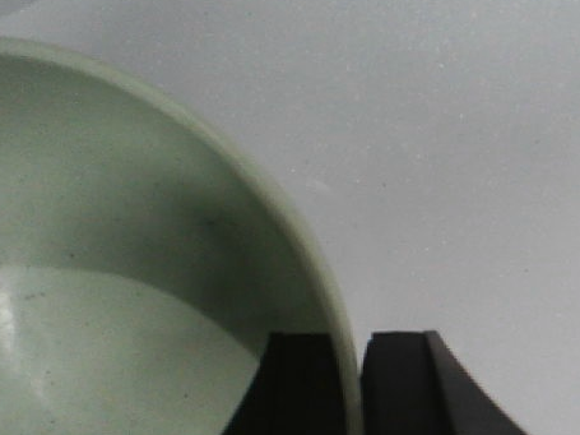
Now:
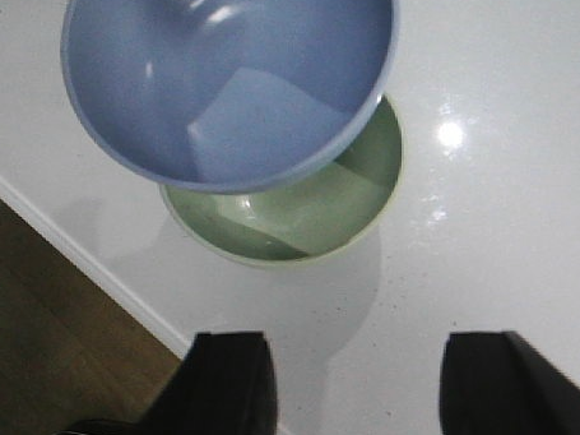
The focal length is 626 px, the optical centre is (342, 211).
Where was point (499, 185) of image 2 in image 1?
[548, 283]
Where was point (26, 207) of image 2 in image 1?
out of view
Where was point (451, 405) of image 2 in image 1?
on the gripper
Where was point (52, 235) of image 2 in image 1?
out of view
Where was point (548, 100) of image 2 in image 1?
out of view
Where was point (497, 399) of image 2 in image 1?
on the gripper
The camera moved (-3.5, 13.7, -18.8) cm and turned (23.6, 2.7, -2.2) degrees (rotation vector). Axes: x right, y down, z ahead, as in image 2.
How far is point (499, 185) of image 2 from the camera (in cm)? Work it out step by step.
In image 1: (548, 283)
Lens distortion: small
Corrected for the turn = (548, 283) rotated by (-23.6, -2.7, 2.2) degrees = (535, 580)
Disparity in y = 580 − 185 = 395 px
Pixels from centre = 580 − 211 = 369 px
Depth = (focal length × move down − pixels from centre × move ahead) ÷ disparity = (626 × 13.7 − 369 × (-18.8)) ÷ 395 = (8576.2 − (-6937.2)) ÷ 395 = 15513.4 ÷ 395 = 39.3 cm
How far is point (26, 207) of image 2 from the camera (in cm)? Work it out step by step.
In image 1: out of view, so can't triangulate
Depth by eye ≈ 39.2 cm
